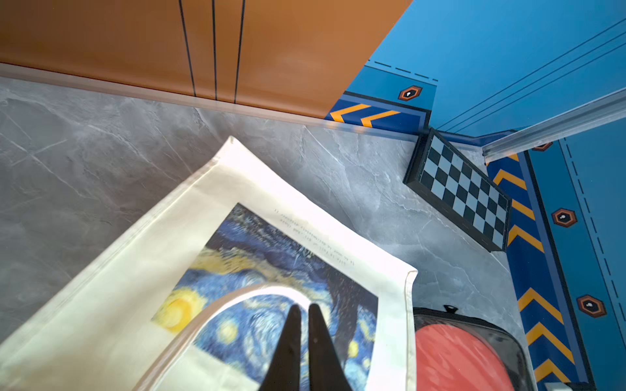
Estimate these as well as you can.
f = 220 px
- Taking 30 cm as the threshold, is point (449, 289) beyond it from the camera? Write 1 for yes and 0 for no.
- 1
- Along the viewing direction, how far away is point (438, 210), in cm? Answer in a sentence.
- The distance between the lens and point (438, 210) is 55.2 cm.
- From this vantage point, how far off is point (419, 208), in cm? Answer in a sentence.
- Point (419, 208) has a depth from the camera of 53.6 cm.
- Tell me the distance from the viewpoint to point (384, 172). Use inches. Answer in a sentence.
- In camera coordinates, point (384, 172) has a depth of 20.6 in.
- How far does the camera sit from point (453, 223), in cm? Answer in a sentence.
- The distance from the camera to point (453, 223) is 56.7 cm.
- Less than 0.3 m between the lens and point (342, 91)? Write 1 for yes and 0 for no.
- 0
